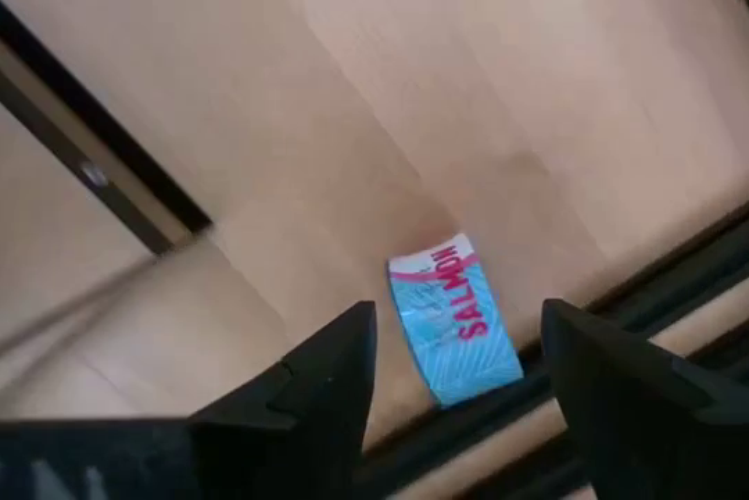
To slide the frame rail @ (669, 284) away from the centre of the photo, which side of it should I push, right or left?
left

Picture this frame reflected across its vertical center line. On which side of the frame rail @ (669, 284), left or right, does the salmon can @ (452, 334) land?
right

